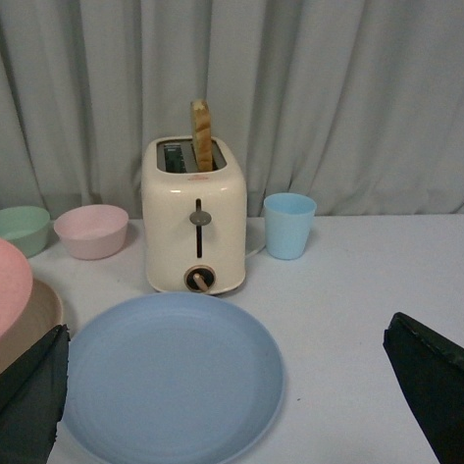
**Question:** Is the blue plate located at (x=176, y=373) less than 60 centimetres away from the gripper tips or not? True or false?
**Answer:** true

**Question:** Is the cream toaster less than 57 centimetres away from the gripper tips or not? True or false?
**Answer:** true

